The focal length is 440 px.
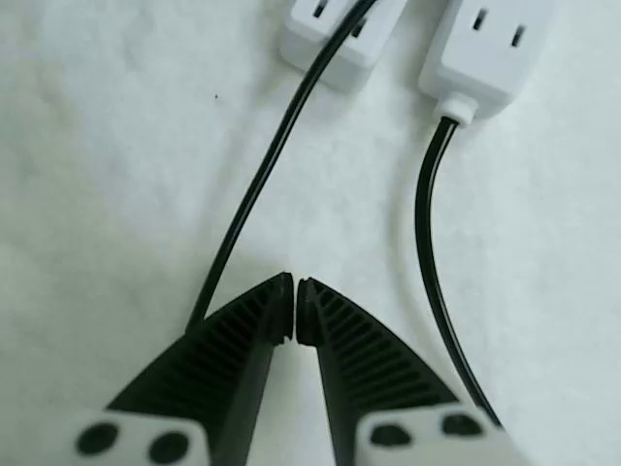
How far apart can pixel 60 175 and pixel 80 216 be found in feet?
0.047

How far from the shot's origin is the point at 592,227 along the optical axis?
0.145m

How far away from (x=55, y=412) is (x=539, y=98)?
0.598 feet

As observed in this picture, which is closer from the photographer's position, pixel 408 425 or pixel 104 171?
pixel 408 425

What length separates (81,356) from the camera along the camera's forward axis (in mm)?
135

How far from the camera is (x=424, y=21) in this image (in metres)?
0.143

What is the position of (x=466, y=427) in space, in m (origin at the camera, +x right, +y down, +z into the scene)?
(0.027, 0.034, 0.075)

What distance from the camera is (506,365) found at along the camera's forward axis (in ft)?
0.459

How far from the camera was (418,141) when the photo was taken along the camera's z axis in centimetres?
14.2

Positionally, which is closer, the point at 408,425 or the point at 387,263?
the point at 408,425

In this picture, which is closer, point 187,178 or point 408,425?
point 408,425

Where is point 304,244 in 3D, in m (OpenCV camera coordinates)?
(0.000, 0.005, 0.138)

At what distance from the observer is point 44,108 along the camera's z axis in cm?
13.9

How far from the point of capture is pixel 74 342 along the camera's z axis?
13.5 centimetres

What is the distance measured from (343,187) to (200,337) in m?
0.064

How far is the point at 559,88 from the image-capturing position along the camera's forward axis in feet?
0.484

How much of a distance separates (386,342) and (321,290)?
0.028 metres

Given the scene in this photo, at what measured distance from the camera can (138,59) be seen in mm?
141

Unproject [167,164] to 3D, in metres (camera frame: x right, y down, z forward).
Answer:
(-0.043, -0.020, 0.139)

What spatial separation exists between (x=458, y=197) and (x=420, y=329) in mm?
44

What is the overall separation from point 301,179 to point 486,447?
0.295ft
